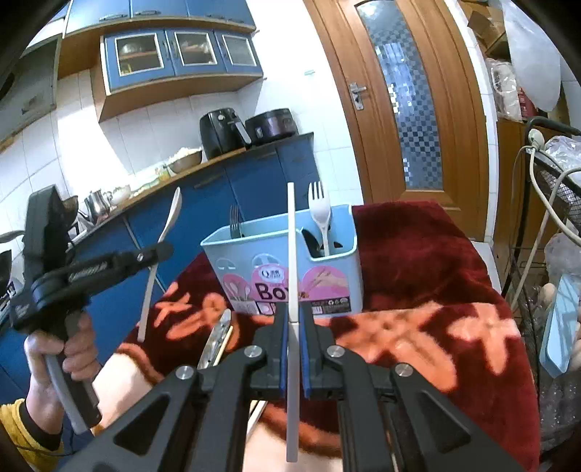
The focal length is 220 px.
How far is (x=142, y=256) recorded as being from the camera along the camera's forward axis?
6.75 inches

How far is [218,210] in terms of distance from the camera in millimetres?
871

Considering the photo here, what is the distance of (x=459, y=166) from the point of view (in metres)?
0.95

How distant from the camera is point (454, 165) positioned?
38.05 inches

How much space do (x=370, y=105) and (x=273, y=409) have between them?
1.43m

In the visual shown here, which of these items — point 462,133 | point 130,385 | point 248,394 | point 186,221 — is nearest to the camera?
point 248,394

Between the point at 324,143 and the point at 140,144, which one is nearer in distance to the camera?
the point at 140,144

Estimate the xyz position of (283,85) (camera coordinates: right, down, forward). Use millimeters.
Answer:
(-50, -1155, 1224)

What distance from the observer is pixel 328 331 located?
9.6 cm

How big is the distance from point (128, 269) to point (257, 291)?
158 millimetres

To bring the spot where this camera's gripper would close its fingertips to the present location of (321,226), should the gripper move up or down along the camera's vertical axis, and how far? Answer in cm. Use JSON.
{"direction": "up", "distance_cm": 6.7}

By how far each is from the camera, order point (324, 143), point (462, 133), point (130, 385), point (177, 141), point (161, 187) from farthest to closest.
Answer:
point (324, 143) → point (177, 141) → point (462, 133) → point (161, 187) → point (130, 385)

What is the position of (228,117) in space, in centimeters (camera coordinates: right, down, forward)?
(-34.3, -74.2, 103.2)

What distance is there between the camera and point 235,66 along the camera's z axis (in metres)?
1.02

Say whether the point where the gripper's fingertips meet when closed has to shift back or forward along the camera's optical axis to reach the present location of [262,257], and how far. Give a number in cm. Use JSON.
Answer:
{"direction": "forward", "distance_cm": 11.8}

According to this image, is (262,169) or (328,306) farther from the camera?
(262,169)

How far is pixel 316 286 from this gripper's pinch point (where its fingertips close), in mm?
119

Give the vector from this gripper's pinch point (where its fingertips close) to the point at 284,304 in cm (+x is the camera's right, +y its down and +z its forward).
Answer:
(-0.4, -1.0, -1.5)

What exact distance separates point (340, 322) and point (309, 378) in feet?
0.59

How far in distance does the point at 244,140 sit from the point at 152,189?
2.057 feet

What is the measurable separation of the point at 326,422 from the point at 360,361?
12.4cm

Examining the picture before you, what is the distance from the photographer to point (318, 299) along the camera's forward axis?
0.25m

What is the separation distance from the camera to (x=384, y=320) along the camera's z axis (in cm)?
22.2

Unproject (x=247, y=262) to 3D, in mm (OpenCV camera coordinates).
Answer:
(-51, 12, 258)

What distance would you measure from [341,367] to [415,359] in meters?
0.15

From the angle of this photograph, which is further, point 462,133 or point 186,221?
point 462,133

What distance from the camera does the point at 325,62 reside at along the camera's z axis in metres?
1.00
